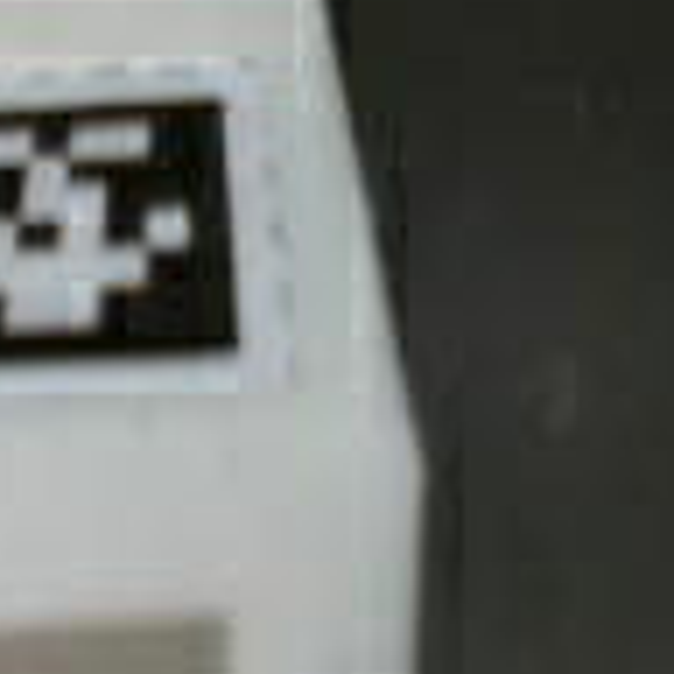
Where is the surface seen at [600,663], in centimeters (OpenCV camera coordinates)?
(4.0, 2.8, 17.9)

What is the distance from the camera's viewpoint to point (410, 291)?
0.158m

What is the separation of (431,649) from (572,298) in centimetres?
3.8

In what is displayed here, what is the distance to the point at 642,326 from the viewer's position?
0.164 meters

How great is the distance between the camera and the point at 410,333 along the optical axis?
16.0 centimetres

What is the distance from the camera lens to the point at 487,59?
15.1cm

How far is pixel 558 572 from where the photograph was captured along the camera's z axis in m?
0.174

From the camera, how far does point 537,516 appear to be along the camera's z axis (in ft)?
0.560

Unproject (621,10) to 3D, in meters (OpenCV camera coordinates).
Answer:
(0.037, -0.024, 0.151)

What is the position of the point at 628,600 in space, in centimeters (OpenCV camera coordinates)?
(4.4, 2.2, 17.7)

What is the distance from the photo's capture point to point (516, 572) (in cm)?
17.3

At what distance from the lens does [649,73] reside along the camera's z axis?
0.506ft

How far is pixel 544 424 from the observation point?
0.547 ft
